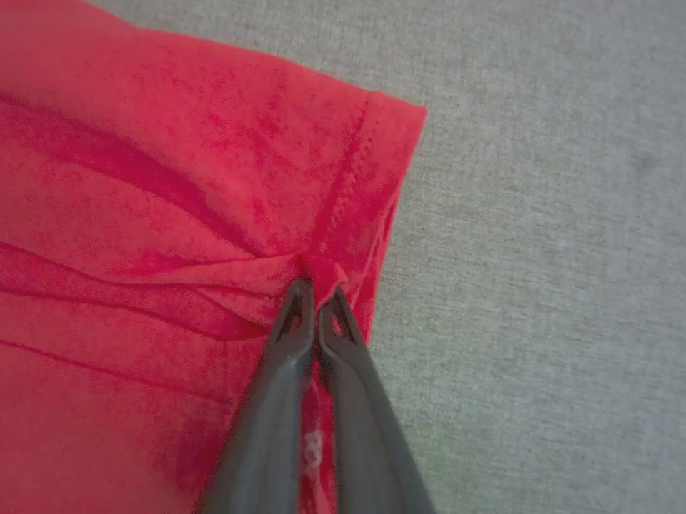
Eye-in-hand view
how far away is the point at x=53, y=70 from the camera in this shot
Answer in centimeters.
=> 8.4
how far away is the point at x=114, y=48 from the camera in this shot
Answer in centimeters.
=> 8.9
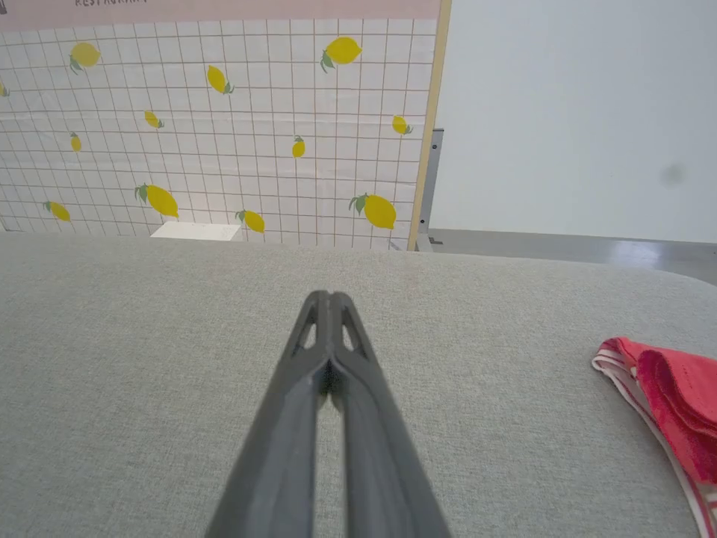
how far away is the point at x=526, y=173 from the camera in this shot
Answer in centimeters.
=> 106.0
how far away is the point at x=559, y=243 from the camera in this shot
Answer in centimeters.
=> 117.8
